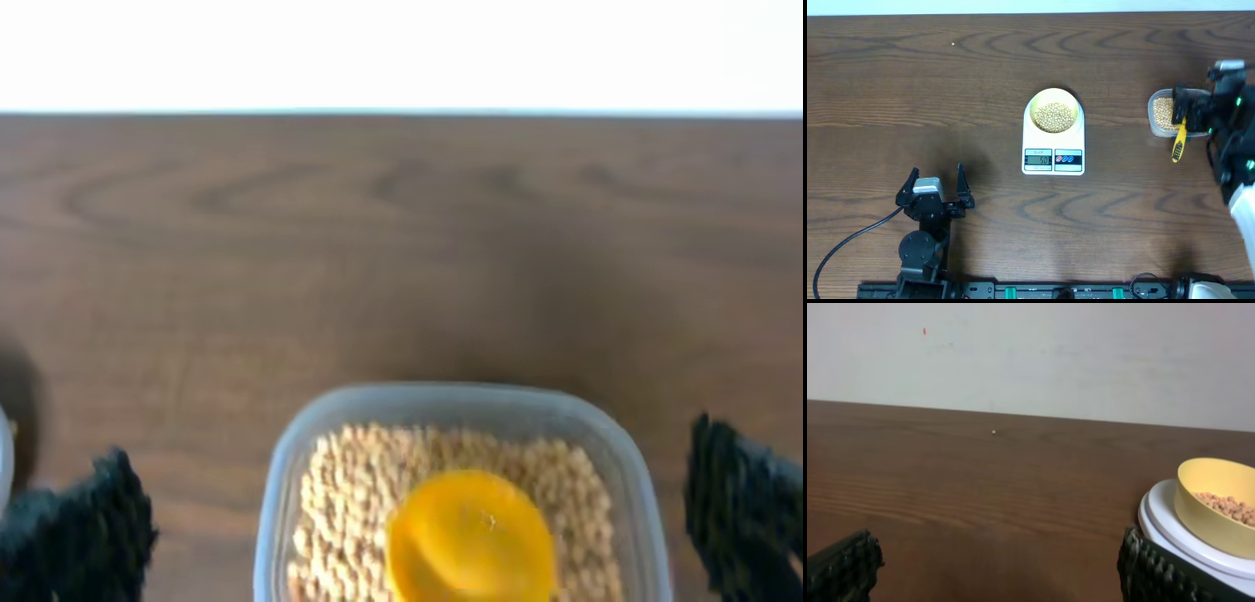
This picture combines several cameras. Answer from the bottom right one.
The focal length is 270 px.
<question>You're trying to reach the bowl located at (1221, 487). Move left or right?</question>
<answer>right</answer>
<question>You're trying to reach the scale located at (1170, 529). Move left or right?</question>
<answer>right</answer>
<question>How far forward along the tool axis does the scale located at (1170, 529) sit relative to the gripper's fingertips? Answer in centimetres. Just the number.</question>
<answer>14.7</answer>
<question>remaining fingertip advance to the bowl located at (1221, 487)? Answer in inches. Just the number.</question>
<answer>7.8</answer>
